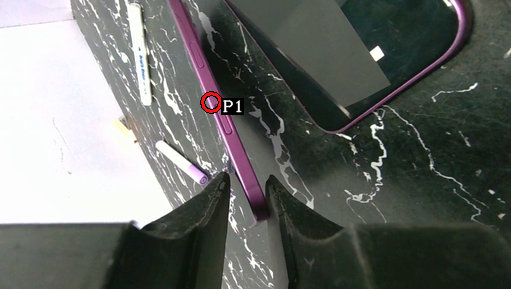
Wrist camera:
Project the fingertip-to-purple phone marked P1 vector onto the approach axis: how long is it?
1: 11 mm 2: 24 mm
2
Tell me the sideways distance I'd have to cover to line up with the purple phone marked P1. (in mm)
left 18 mm
